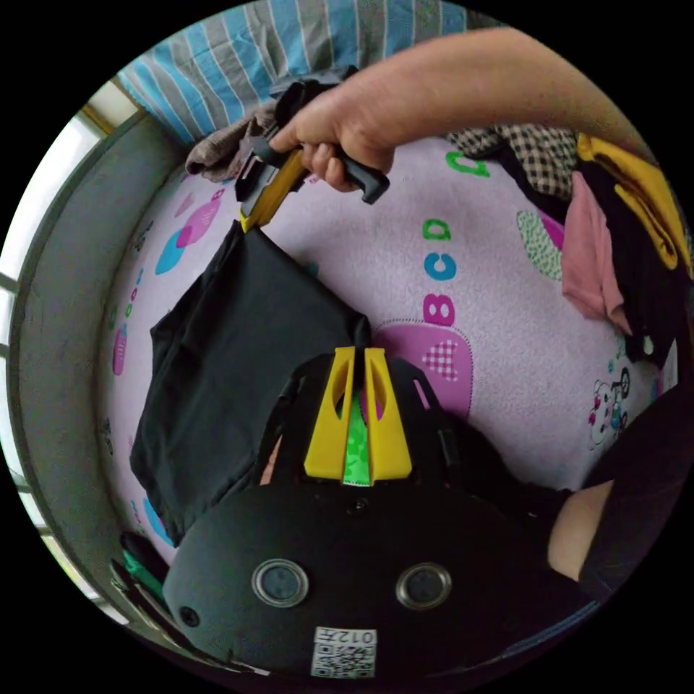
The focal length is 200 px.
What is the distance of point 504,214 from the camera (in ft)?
0.718

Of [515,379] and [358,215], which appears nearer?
[515,379]

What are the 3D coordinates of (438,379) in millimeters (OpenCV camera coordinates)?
(94, 30, 207)

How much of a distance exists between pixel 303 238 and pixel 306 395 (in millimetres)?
255

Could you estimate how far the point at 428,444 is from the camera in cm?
6.9

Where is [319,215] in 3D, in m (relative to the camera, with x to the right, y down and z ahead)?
(-0.047, -0.204, 0.264)

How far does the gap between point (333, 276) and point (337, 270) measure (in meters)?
0.010

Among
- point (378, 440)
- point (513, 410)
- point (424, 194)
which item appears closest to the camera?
point (378, 440)

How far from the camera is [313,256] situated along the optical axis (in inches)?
9.99

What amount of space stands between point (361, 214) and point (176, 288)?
36.7 centimetres

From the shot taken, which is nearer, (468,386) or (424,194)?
(468,386)

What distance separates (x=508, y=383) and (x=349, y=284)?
224mm

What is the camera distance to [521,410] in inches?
7.25

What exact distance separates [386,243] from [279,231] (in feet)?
0.544

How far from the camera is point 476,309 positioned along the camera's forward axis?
0.210 meters

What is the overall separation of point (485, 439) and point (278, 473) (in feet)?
0.736

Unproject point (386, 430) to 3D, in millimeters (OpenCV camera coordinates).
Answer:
(14, 30, 75)

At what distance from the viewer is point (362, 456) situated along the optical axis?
205 mm

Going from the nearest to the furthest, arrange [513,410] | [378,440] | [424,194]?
[378,440] < [513,410] < [424,194]

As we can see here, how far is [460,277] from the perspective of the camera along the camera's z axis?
8.61 inches

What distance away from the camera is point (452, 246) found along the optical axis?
0.740 ft

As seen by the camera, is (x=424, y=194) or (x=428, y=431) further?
(x=424, y=194)

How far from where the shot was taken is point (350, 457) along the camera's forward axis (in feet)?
0.675
